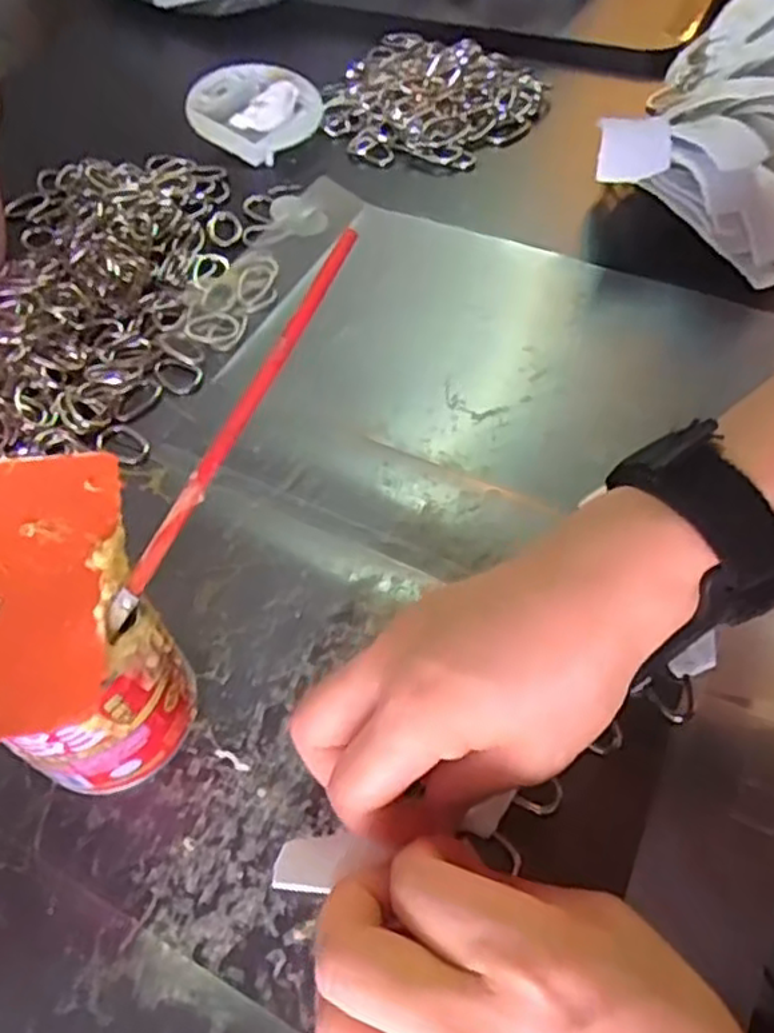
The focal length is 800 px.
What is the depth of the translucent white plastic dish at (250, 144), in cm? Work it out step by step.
Edge pixels: (184, 114), (323, 114)
Actual span ~ 9.1 cm
Span in the image = 323 - 184 = 139 px
Depth = focal length * actual span / span in the image = 800 * 9.1 / 139 = 52.4 cm
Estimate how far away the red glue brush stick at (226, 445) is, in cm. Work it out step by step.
Edge pixels: (357, 231), (110, 629)
Actual span ~ 16.1 cm
Span in the image = sqrt((357 - 110)**2 + (629 - 231)**2) = 468 px
Depth = focal length * actual span / span in the image = 800 * 16.1 / 468 = 27.5 cm
